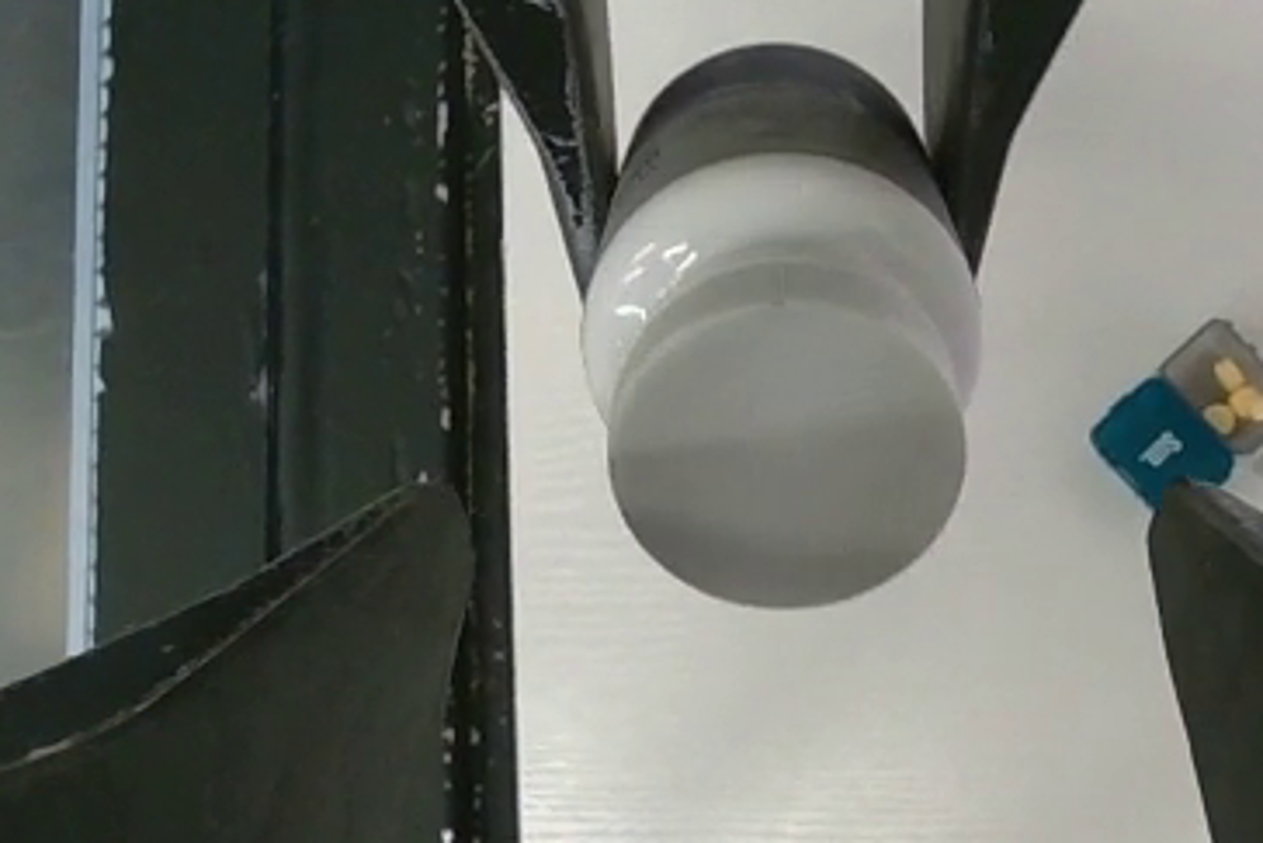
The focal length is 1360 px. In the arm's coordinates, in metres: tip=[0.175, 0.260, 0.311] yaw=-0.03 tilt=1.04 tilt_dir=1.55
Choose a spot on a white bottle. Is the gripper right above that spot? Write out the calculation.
White bottle: at (782, 300)
Going straight down, the gripper lands at: (806, 512)
Offset right in the image ≈ -0.002 m
Offset up in the image ≈ 0.022 m
Image right, in the arm's axes = (cos(yaw), sin(yaw)) = (cos(-0.03), sin(-0.03)) = (1.000, -0.030)
Image up, in the arm's axes = (-sin(yaw), cos(yaw)) = (0.030, 1.000)
Move = offset right × image right + offset up × image up = -0.002 × (1.000, -0.030) + 0.022 × (0.030, 1.000) = (-0.001, 0.022) m
Target = tip + move = (0.175, 0.260) + (-0.001, 0.022) = (0.174, 0.282) m
Distance to move = √((-0.001)² + 0.022²) = 0.022 m
Lined up (within 0.02 m)? 0.022 ≥ 0.02, so no
